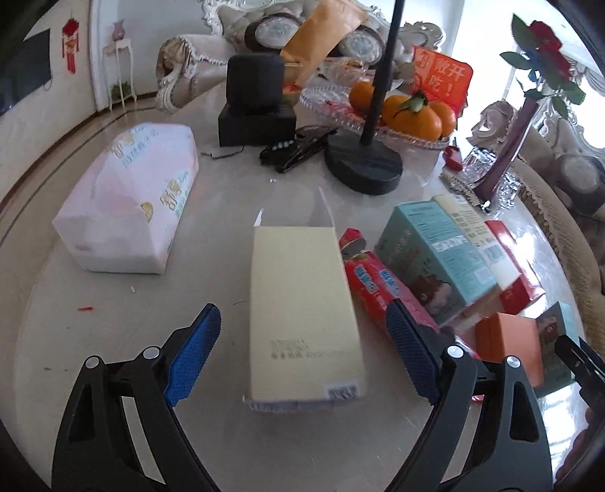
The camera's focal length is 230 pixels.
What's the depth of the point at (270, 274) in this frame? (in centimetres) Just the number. 10.4
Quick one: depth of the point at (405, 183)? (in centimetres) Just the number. 26.3
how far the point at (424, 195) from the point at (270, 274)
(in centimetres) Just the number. 23.4
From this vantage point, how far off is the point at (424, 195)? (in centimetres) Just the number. 25.3
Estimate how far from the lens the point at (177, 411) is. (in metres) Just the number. 0.089
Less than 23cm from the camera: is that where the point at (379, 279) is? yes
